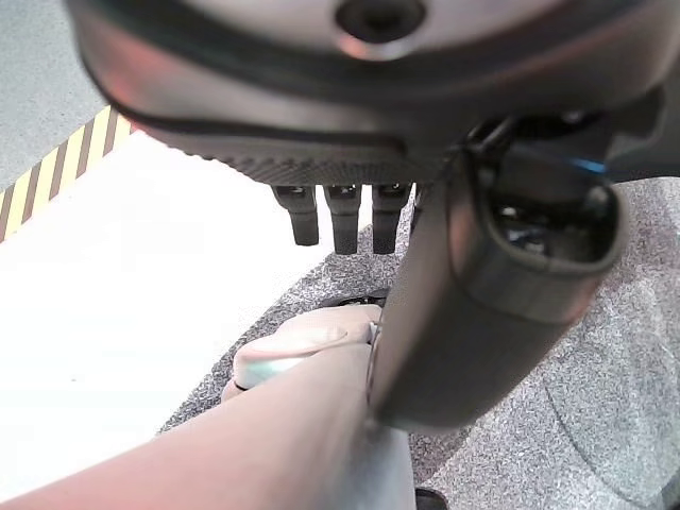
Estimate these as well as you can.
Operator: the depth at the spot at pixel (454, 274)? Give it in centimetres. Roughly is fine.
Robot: About 6 cm
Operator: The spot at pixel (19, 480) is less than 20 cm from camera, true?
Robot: No
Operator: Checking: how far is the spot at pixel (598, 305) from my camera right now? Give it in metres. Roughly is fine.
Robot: About 0.53 m
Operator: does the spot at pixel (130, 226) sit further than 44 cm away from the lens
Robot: Yes
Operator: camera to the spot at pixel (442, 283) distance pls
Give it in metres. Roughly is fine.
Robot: About 0.07 m
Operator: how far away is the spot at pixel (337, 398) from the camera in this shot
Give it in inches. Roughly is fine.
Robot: About 4 in
